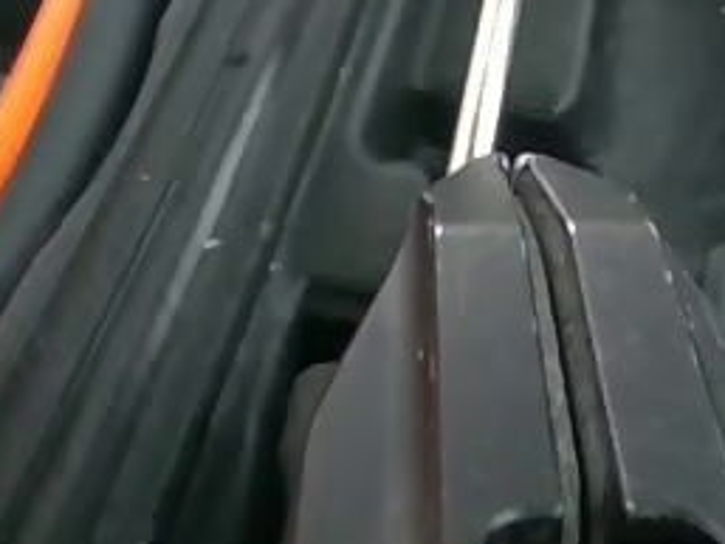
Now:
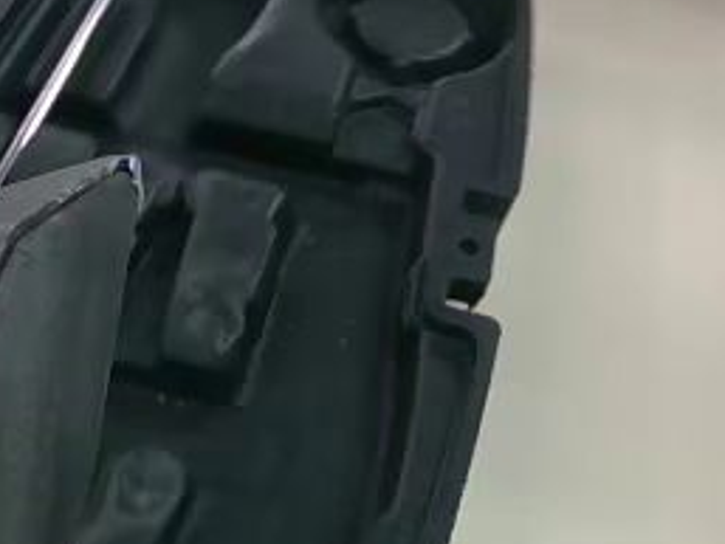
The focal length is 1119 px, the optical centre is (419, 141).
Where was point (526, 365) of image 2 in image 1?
out of view
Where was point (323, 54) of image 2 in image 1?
out of view
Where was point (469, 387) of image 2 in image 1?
out of view
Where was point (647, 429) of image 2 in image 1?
out of view
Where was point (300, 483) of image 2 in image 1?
out of view
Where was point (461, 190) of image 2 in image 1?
out of view
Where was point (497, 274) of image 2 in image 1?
out of view
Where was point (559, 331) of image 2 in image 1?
out of view
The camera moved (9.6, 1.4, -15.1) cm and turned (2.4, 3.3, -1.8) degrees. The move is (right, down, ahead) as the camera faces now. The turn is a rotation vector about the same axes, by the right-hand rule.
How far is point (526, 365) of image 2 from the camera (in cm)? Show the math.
Same point in image 1: out of view, so can't triangulate
Depth by eye ≈ 27.2 cm
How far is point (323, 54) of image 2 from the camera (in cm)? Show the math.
Same point in image 1: out of view, so can't triangulate
Depth by eye ≈ 30.6 cm
